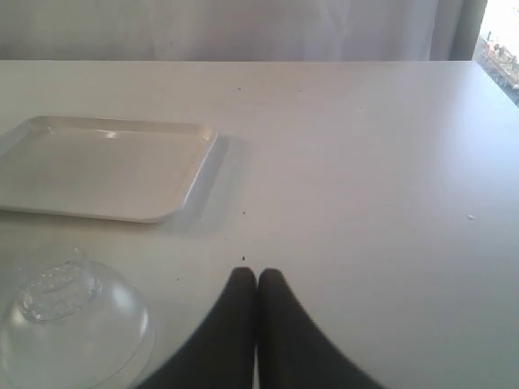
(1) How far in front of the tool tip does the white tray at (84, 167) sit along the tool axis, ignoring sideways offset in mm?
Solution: approx. 341 millimeters
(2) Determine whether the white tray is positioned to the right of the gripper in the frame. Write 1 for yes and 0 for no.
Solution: 0
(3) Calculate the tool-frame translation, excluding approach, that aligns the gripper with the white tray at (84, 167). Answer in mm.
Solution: 170 millimeters to the left, 60 millimeters down
